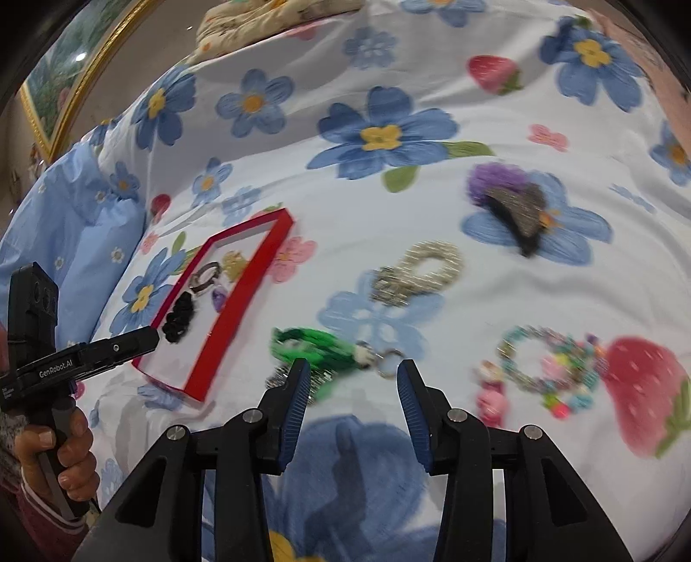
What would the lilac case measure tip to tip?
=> Not in this picture.
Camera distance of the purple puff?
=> 25cm.
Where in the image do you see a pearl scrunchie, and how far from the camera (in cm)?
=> x=419, y=273, 24cm
